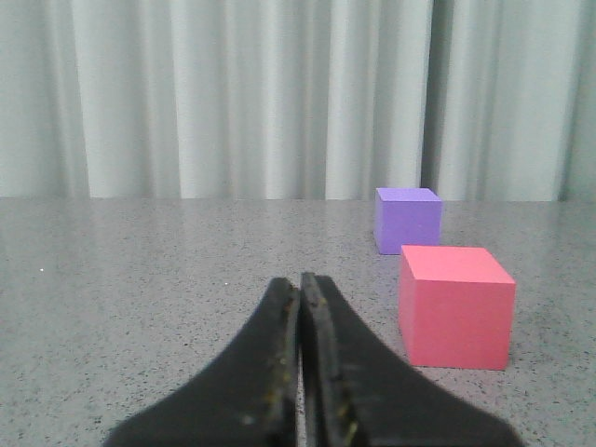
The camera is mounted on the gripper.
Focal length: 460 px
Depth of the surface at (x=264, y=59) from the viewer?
0.678 m
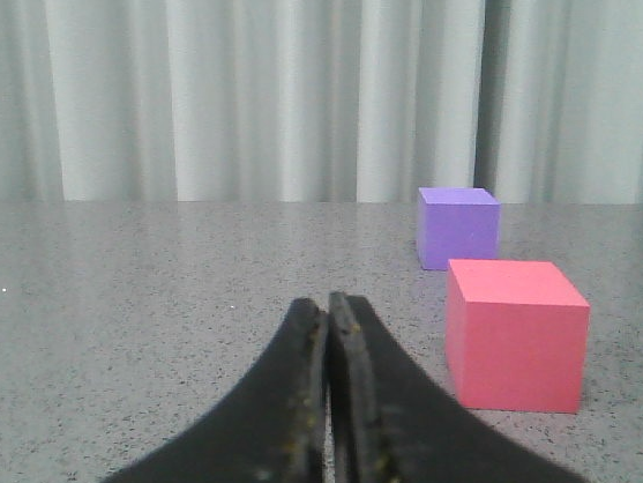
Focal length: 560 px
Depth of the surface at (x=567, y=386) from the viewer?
0.293 m
